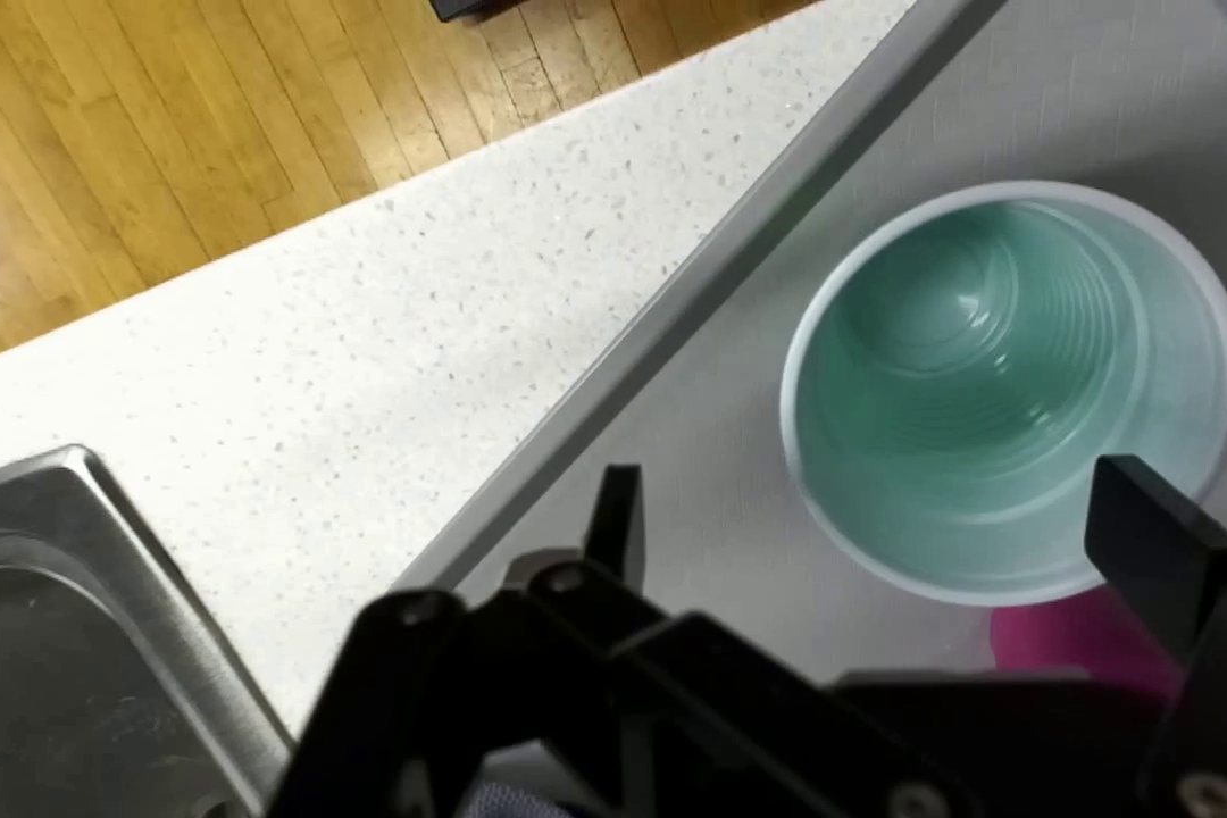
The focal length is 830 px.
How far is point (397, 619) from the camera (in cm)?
10.6
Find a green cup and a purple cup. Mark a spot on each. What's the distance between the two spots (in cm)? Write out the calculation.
Green cup: at (975, 374), depth ≈ 28.4 cm
Purple cup: at (1054, 631), depth ≈ 28.0 cm
Difference across the image ≈ 9.0 cm
Depth difference = 28.4 − 28.0 = 0.4 cm
Straight-line distance = √(difference across the image² + depth difference²) = √(9.0² + 0.4²) = 9.0 cm
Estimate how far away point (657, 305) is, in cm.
29.3
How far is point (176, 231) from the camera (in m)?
1.201
